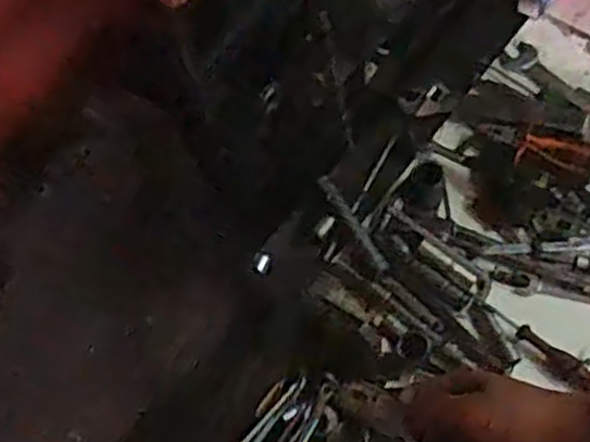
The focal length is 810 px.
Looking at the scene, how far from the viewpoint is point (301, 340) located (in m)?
0.890

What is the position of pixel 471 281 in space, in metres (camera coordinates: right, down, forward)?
(0.200, 0.068, 0.905)

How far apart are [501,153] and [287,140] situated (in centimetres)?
25.3

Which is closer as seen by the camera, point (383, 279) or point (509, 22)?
point (383, 279)

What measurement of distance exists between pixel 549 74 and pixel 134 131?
522 mm

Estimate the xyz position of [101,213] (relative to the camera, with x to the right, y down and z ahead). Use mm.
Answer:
(-181, -4, 856)

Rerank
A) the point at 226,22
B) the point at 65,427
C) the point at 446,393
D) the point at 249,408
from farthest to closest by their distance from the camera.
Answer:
the point at 226,22
the point at 249,408
the point at 65,427
the point at 446,393

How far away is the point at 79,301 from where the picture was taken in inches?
32.23

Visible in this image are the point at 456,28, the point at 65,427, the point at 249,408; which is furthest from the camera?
the point at 456,28

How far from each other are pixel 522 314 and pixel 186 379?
1.198 feet

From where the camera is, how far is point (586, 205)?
926 mm

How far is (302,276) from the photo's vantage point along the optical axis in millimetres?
921

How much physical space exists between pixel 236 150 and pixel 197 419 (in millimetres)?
299

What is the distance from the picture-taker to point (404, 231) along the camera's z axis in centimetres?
94.1

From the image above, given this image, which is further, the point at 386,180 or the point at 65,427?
the point at 386,180

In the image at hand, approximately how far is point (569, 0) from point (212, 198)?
57.1 centimetres

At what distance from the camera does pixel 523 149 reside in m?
0.957

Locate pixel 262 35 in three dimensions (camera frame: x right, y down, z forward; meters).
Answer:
(-0.030, -0.205, 0.964)

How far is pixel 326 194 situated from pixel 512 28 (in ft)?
1.245

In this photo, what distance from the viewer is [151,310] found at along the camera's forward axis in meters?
0.853

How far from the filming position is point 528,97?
1.023m

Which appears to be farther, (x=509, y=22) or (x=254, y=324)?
(x=509, y=22)

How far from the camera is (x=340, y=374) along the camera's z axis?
87.9 centimetres
